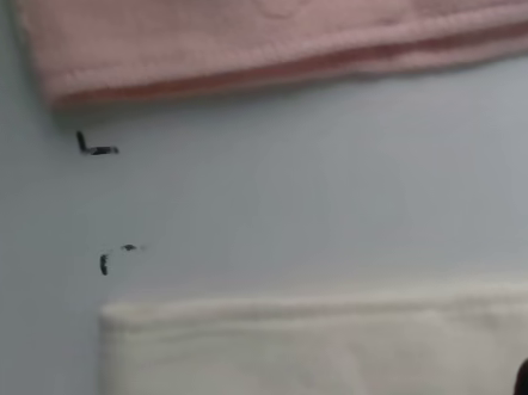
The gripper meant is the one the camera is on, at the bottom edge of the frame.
the pink towel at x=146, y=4 distance along gripper axis:
11.5 cm.
the pink towel left-right relation to gripper:
Left.
